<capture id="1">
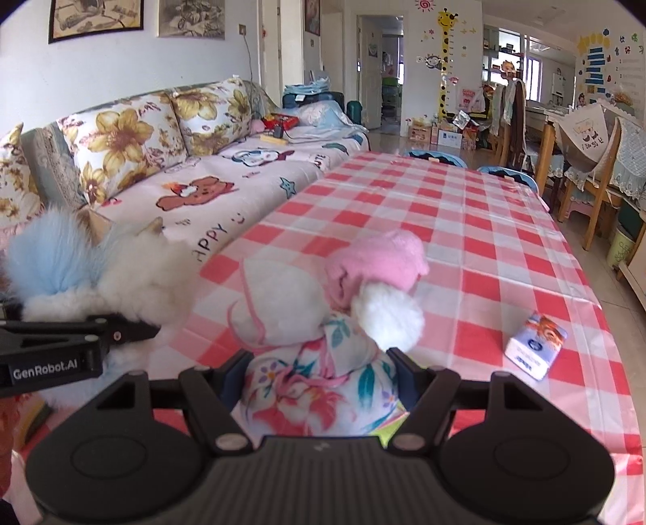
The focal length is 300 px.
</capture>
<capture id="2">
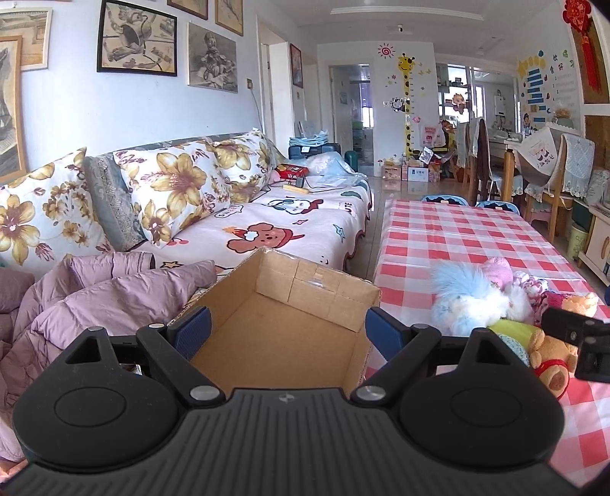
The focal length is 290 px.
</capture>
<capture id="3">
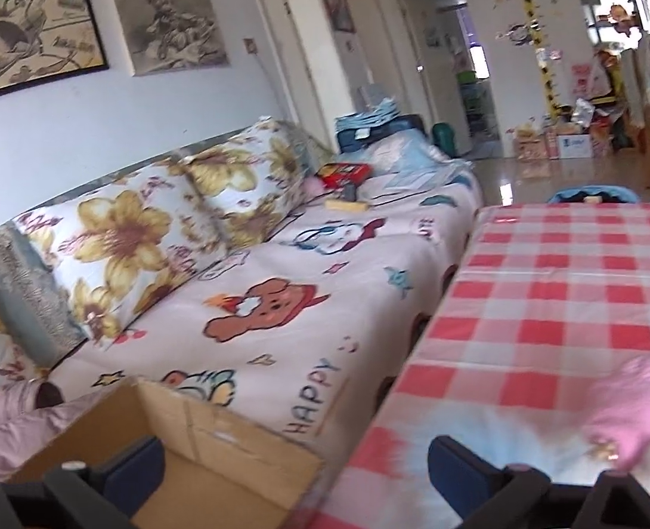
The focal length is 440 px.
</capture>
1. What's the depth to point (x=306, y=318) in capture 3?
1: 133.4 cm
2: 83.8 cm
2: 83.8 cm
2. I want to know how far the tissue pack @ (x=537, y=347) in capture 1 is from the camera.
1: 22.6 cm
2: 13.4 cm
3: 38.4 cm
1: 22.6 cm
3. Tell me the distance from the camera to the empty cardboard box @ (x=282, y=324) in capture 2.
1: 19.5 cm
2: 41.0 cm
2: 41.0 cm
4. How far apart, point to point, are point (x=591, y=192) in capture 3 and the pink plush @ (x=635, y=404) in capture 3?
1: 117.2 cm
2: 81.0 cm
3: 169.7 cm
2: 81.0 cm
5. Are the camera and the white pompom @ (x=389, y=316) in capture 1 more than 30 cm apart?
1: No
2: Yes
1: No
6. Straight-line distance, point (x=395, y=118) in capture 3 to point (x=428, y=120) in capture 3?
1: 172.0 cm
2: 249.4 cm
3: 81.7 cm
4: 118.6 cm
2: 249.4 cm
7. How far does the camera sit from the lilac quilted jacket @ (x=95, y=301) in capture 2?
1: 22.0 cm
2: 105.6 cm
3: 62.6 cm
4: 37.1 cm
4: 37.1 cm
